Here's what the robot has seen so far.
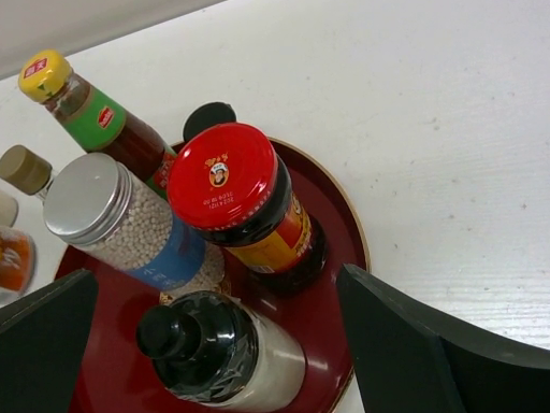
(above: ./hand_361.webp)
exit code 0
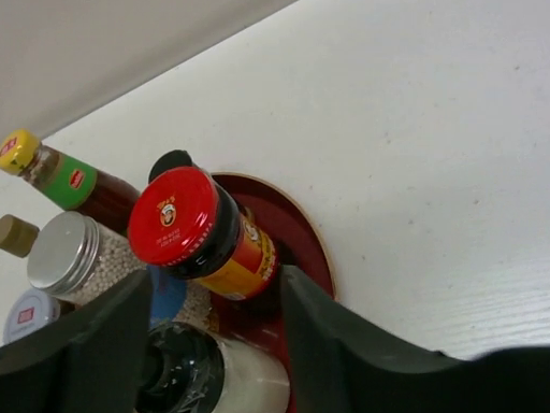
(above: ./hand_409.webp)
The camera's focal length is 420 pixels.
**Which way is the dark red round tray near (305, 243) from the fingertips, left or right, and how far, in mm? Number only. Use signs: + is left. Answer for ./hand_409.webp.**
-69

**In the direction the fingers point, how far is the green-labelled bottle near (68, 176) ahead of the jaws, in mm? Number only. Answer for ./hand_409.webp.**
150

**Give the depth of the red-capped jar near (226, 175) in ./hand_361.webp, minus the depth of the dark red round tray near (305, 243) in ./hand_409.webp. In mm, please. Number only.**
-124

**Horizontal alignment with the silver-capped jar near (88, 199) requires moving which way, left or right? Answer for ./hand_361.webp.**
left

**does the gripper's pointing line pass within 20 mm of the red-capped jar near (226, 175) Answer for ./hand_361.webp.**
No.

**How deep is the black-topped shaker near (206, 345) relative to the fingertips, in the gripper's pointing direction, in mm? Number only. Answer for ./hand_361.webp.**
8

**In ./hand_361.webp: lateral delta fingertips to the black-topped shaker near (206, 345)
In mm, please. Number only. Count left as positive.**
6

